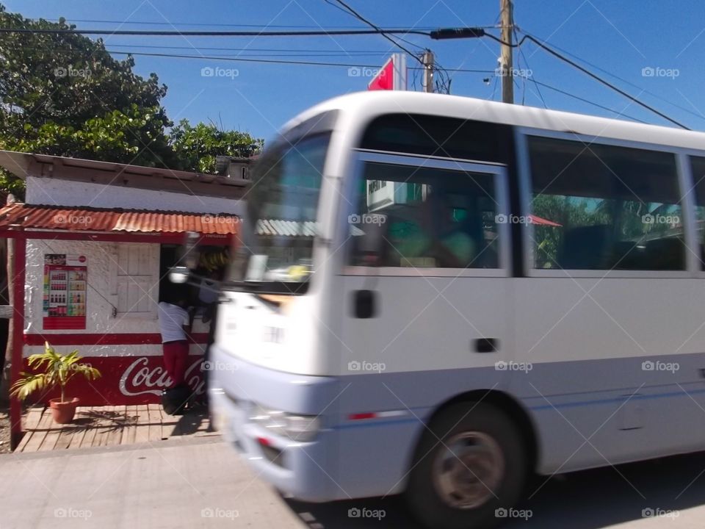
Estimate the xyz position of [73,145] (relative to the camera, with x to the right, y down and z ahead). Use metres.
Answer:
(-7.03, -3.00, 14.67)

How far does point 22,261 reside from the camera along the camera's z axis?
6.52 metres

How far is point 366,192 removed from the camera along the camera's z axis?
3.66 metres

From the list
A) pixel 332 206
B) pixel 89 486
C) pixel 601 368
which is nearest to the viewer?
pixel 332 206

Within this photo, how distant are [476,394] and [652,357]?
5.28ft

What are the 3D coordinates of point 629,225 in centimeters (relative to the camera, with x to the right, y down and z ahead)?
(216, -30, 454)

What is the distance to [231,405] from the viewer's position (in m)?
4.20

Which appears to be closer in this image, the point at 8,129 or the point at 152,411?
the point at 152,411

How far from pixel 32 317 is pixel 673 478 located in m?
7.40

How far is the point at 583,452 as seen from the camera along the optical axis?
13.8ft

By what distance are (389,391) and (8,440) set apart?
5.32m

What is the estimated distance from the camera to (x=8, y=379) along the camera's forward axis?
8250 millimetres

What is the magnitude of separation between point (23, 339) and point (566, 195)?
6232 mm

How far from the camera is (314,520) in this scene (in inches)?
167

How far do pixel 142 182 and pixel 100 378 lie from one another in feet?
9.48

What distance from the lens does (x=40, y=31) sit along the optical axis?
8.93 m

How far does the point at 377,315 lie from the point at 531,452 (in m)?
1.62

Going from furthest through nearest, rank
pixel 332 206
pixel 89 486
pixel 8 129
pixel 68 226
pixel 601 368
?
pixel 8 129, pixel 68 226, pixel 89 486, pixel 601 368, pixel 332 206

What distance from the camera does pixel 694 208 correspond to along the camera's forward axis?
4.85m

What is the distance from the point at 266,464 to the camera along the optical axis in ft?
12.1

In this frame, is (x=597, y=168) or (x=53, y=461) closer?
(x=597, y=168)

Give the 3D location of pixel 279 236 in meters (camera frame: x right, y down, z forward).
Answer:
(-0.51, -0.19, 4.07)

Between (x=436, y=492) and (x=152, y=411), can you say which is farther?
(x=152, y=411)
